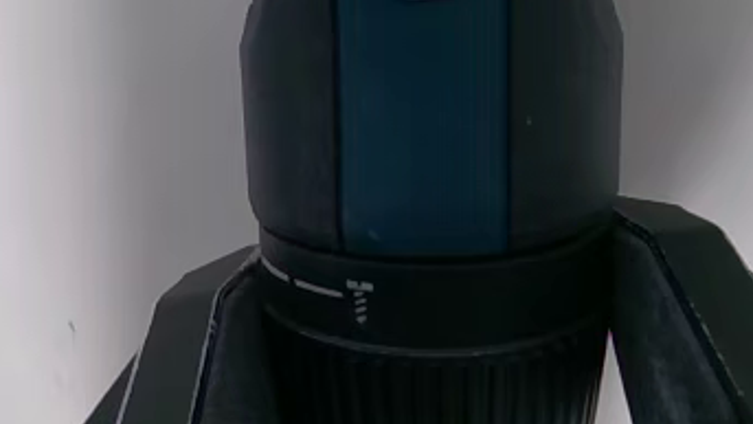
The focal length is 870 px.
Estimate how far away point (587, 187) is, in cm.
8.0
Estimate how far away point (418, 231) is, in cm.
7.7
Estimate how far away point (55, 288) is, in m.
0.142
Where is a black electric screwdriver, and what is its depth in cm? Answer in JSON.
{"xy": [433, 47], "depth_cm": 7.3}
